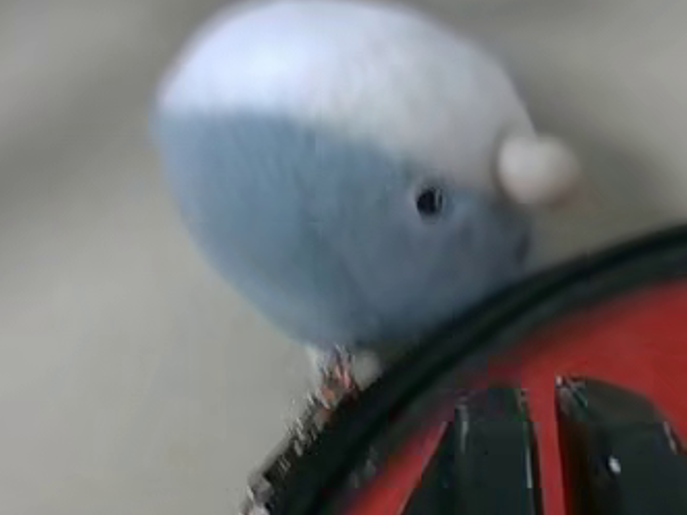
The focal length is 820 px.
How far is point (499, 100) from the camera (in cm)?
16.0
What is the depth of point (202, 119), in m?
0.155
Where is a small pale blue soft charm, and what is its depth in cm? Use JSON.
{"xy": [360, 165], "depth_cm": 15.0}
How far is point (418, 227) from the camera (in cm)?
15.6
